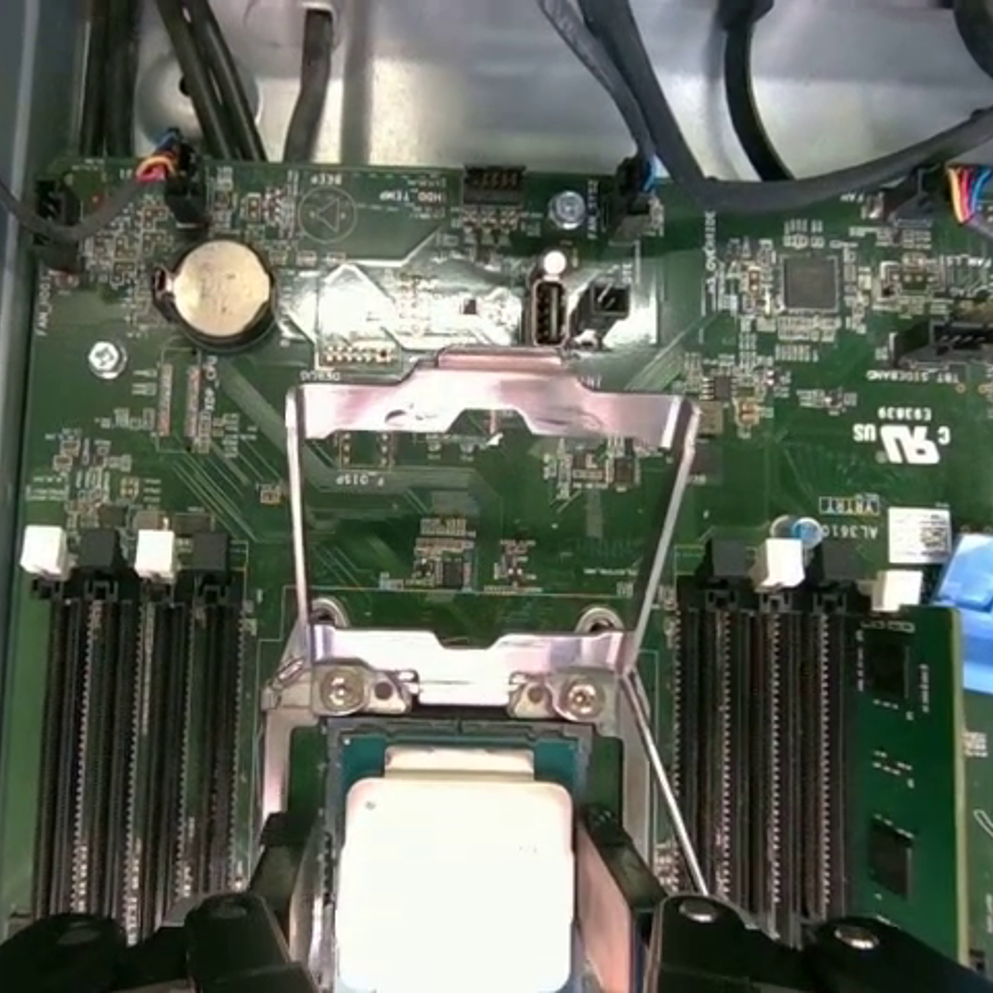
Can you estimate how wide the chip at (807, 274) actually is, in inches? 0.5 inches
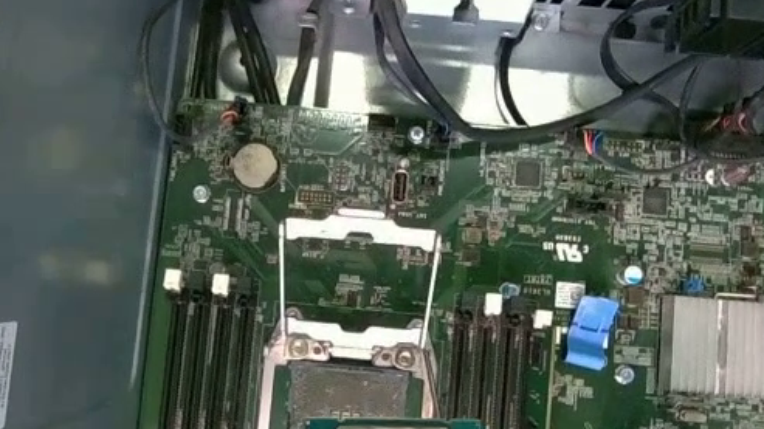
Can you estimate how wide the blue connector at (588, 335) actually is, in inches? 0.7 inches
